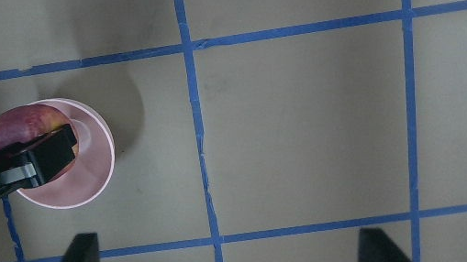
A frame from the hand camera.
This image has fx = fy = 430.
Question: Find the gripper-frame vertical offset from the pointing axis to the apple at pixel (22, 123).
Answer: up: 7 millimetres

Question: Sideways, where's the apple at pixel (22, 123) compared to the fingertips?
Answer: left: 158 millimetres

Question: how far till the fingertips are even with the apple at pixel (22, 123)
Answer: 196 millimetres

